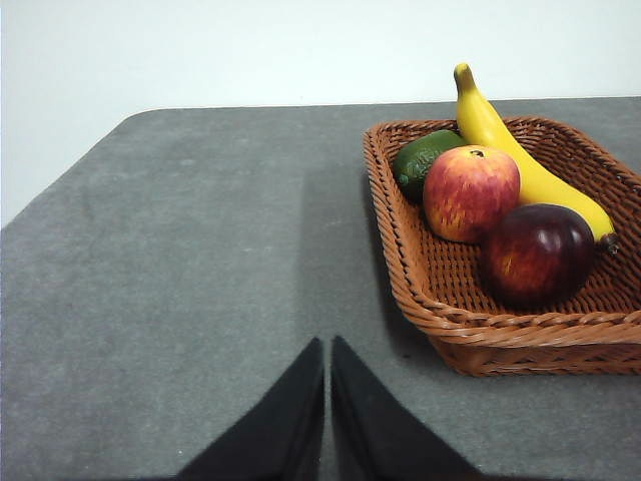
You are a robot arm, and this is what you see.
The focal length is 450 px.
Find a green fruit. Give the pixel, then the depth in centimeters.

[421, 161], 38.1 cm

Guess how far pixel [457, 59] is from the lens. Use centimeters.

I'd estimate 67.3 cm.

